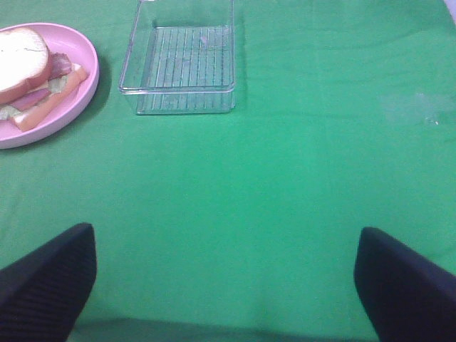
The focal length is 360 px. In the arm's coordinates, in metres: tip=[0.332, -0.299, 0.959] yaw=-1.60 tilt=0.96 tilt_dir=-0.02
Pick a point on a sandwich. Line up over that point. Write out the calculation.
Sandwich: at (25, 71)
Where the gripper would land: (227, 339)
Error right in the picture ≈ -0.232 m
Error up in the picture ≈ 0.278 m
Picture right, in the arm's axes = (cos(yaw), sin(yaw)) = (cos(-1.60), sin(-1.60)) = (-0.029, -1.000)
Picture up, in the arm's axes = (-sin(yaw), cos(yaw)) = (1.000, -0.029)
Move = error right · picture right + error up · picture up = -0.232 · (-0.029, -1.000) + 0.278 · (1.000, -0.029) = (0.285, 0.224) m
Target = tip + move = (0.332, -0.299) + (0.285, 0.224) = (0.617, -0.075) m
Length of the move = √(0.285² + 0.224²) = 0.362 m
Lined up to begin with (within 0.02 m)? 0.362 ≥ 0.02, so no
